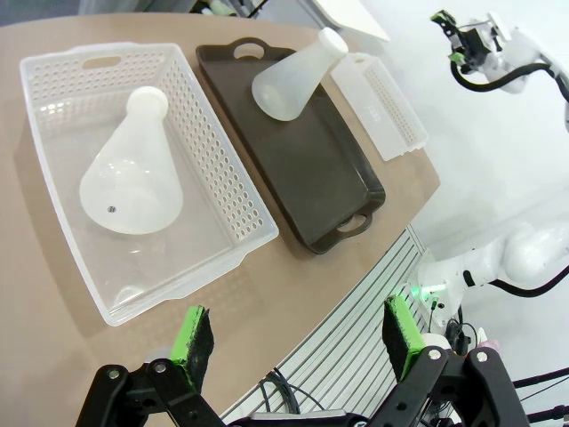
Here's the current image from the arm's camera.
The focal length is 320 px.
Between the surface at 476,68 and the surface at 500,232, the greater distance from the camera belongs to the surface at 500,232.
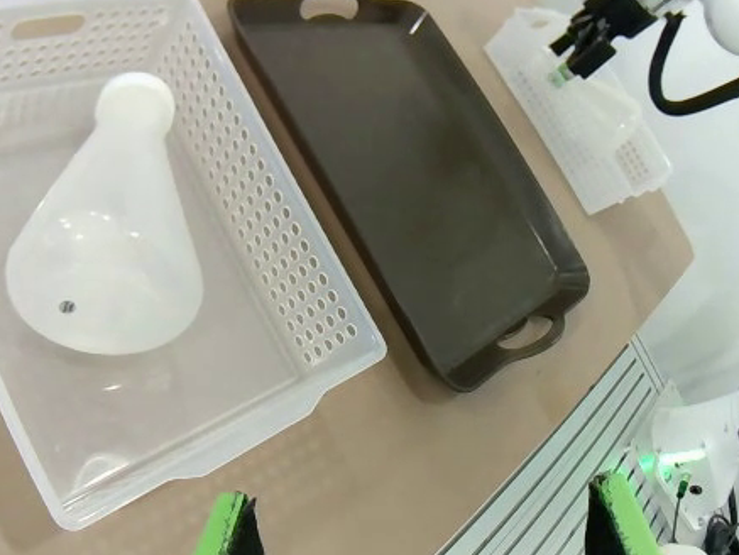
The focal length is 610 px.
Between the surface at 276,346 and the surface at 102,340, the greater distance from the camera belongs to the surface at 276,346.
